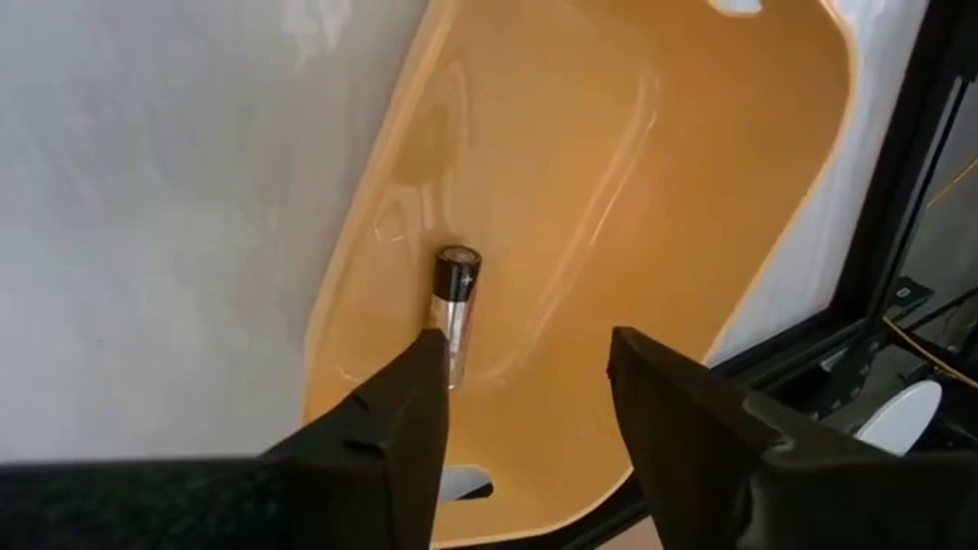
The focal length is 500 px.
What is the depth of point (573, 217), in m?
0.177
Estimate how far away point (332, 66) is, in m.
0.125
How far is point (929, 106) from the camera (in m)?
0.237
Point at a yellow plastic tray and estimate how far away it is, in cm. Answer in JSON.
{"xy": [642, 170], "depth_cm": 17.3}
